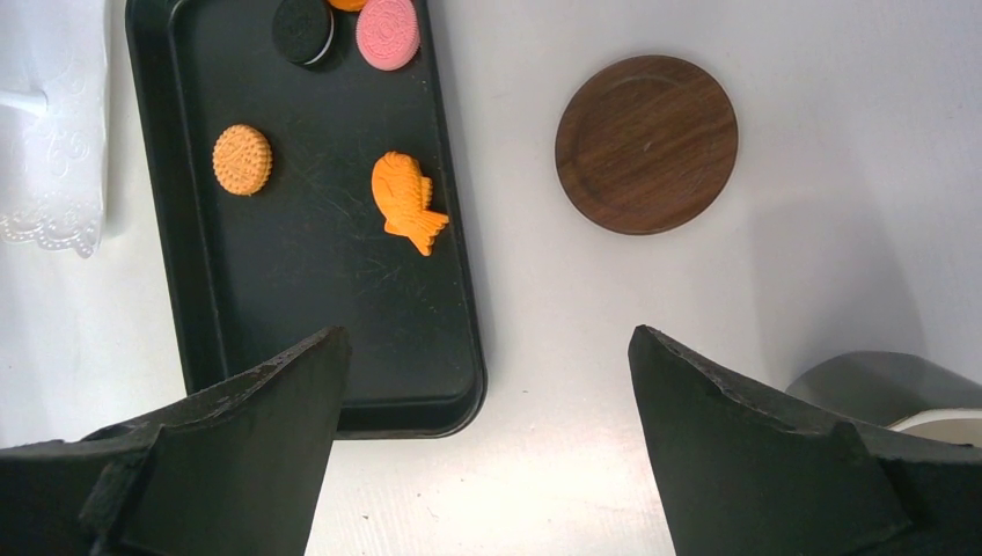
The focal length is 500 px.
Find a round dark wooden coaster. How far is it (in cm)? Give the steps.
Location: (646, 145)
Edges: (555, 145), (738, 145)
Apparent size = 738 − 555 = 183 px
Physical size ≈ 8.8 cm
Distance = focal length × physical size ÷ apparent size = 500 × 8.8 ÷ 183 = 24.0 cm
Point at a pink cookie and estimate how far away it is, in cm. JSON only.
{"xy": [387, 31], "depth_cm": 29.5}
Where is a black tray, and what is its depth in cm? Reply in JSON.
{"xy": [313, 313], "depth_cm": 34.3}
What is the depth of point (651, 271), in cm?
25.8
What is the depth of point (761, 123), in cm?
23.4
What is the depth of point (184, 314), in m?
0.363
